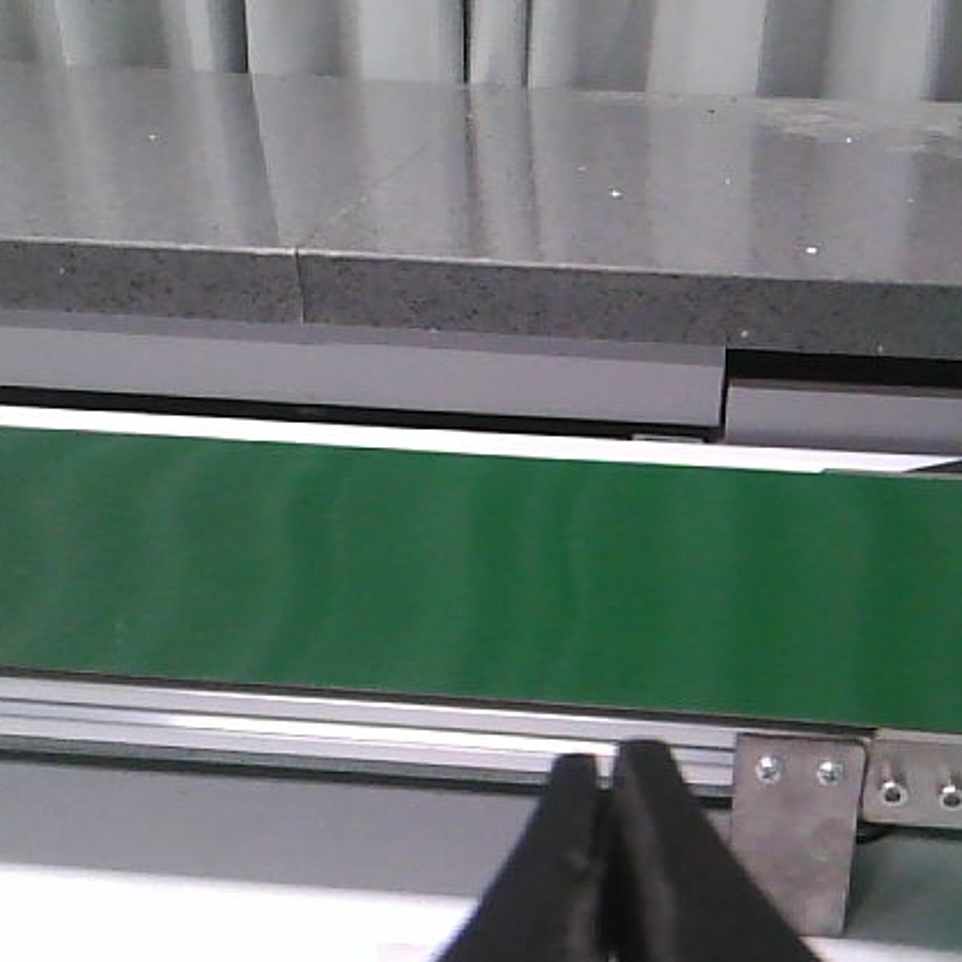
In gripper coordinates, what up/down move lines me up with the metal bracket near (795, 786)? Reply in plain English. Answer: In the gripper's frame, the vertical correction needed to align with the metal bracket near (795, 786) is 3.7 in down.
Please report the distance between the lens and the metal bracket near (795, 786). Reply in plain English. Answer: The camera depth at the metal bracket near (795, 786) is 11.5 in.
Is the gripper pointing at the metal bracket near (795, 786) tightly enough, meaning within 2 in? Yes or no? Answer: No
